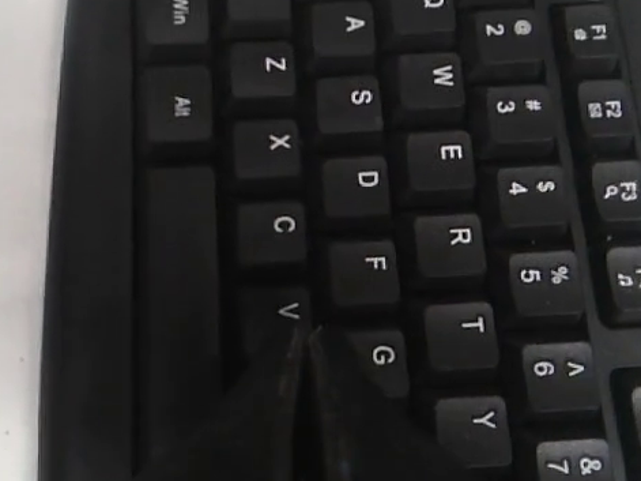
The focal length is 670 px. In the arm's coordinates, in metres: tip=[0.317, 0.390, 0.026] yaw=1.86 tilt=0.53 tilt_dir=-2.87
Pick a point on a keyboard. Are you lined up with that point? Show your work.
Keyboard: pixel (403, 136)
Spot straight below the gripper: (300, 404)
Error right in the picture ≈ 0.023 m
Error up in the picture ≈ 0.059 m
Picture right, in the arm's axes = (cos(yaw), sin(yaw)) = (cos(1.86), sin(1.86)) = (-0.285, 0.958)
Picture up, in the arm's axes = (-sin(yaw), cos(yaw)) = (-0.958, -0.285)
Move = error right * picture right + error up * picture up = 0.023 * (-0.285, 0.958) + 0.059 * (-0.958, -0.285) = (-0.063, 0.005) m
New position = tip + move = (0.317, 0.390) + (-0.063, 0.005) = (0.254, 0.395) m
Length of the move = sqrt((-0.063)^2 + 0.005^2) = 0.063 m
Lined up (within 0.02 m)? 0.063 >= 0.02, so no
